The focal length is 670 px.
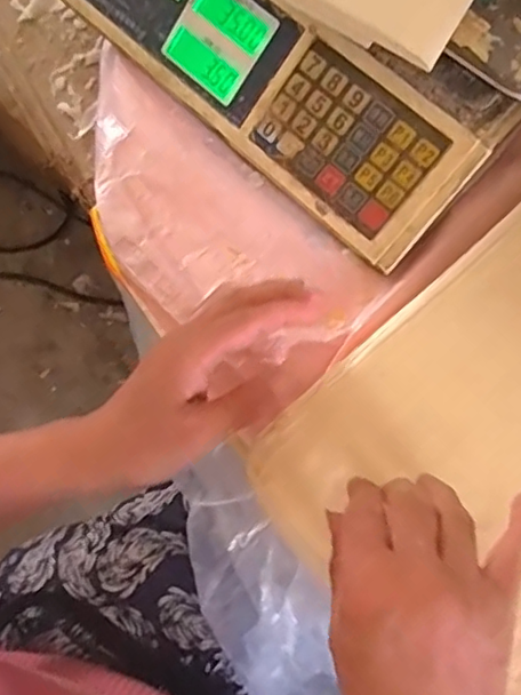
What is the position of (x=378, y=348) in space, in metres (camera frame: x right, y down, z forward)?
(0.069, -0.002, 0.406)

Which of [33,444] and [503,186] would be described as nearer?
[33,444]

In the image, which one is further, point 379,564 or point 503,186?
point 503,186

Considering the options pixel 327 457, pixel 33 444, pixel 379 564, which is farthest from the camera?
pixel 327 457

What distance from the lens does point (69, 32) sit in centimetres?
54.1

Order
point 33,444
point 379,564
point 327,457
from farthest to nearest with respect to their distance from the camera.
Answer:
point 327,457 → point 33,444 → point 379,564

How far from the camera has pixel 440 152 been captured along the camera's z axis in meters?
0.391

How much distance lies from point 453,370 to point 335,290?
0.088 m

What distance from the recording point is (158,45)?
1.460 ft

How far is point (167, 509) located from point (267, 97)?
0.291 m

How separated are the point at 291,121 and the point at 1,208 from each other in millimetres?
719

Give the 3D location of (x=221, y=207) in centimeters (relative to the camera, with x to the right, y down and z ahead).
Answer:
(-2.8, -9.6, 44.5)

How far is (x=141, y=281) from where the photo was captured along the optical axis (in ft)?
1.412

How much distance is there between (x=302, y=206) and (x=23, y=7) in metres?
0.326

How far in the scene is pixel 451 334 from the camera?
0.407 metres

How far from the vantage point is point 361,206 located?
0.418 metres

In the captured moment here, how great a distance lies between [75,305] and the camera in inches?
38.27

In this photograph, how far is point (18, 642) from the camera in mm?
438

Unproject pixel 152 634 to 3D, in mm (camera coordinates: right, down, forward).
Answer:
(-71, 181, 448)

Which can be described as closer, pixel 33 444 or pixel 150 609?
pixel 33 444

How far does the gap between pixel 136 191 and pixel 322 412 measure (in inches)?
7.64

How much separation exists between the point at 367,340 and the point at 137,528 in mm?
209

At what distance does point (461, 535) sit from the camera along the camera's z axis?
1.056 ft
